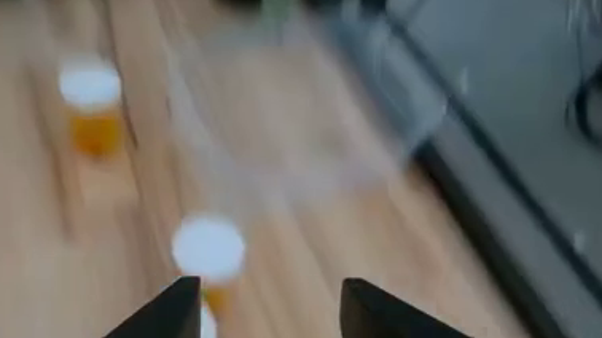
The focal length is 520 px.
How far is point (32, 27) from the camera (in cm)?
51.3
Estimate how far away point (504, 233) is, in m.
0.419
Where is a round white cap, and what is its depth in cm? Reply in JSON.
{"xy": [209, 247], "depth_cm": 32.1}
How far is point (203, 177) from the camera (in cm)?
43.4
